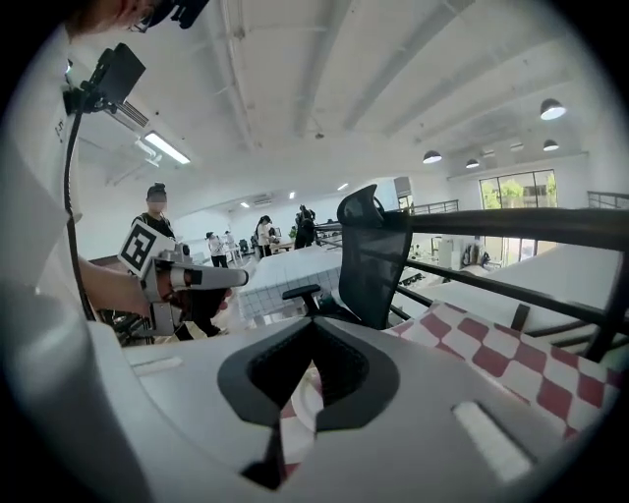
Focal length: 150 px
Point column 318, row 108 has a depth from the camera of 2.6m.
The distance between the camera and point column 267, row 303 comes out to 0.9m.
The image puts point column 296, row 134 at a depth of 3.4m.
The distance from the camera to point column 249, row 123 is 2.4m.
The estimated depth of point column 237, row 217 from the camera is 5.3m.
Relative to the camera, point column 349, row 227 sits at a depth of 0.8m.
